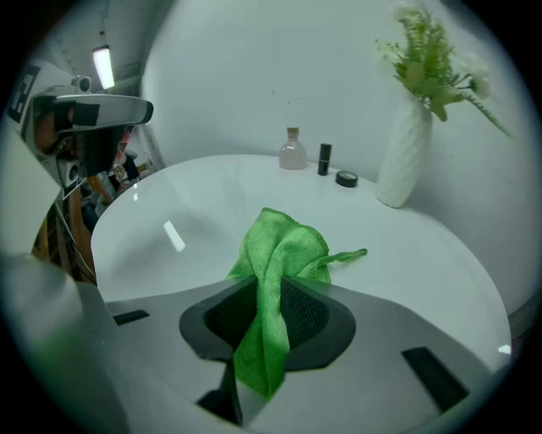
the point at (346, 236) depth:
152 mm
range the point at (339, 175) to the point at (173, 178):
503 mm
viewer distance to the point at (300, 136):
349 mm
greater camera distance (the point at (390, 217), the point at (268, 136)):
the point at (268, 136)
